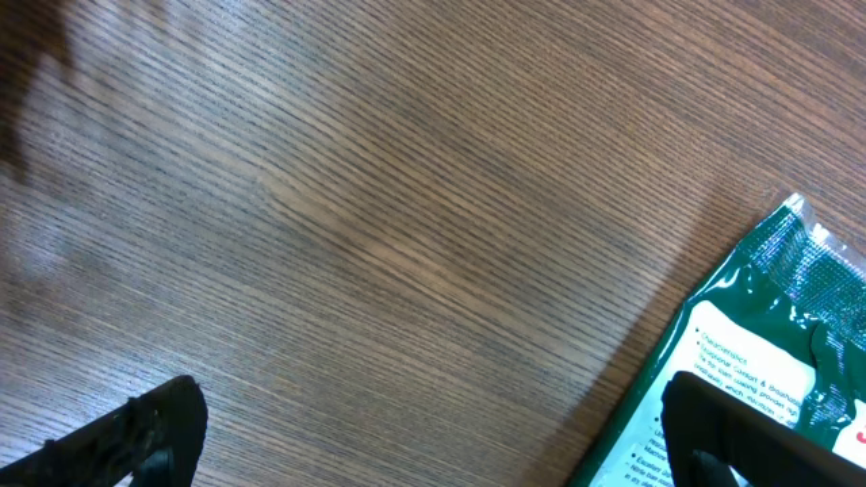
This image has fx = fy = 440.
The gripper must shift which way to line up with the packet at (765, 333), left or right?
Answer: right
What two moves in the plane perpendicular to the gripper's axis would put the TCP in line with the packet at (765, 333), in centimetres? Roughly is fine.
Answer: right: 13 centimetres, down: 3 centimetres
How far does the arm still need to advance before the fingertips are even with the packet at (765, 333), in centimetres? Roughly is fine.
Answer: 7 centimetres
